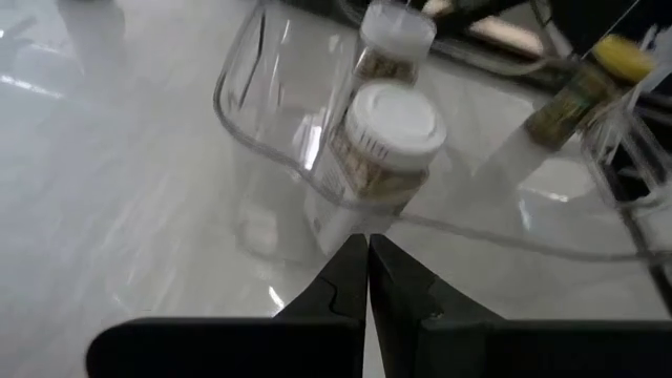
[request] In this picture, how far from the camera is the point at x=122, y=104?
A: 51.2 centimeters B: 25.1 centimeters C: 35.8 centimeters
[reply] B
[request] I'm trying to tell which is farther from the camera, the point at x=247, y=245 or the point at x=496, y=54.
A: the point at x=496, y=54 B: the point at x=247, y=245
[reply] A
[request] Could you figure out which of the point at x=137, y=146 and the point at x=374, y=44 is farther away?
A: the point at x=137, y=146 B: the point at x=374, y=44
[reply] A
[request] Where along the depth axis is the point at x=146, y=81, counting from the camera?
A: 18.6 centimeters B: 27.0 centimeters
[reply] B
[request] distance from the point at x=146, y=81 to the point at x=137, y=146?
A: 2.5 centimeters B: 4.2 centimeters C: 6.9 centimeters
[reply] C
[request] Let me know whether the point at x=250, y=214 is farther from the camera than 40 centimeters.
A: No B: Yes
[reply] A
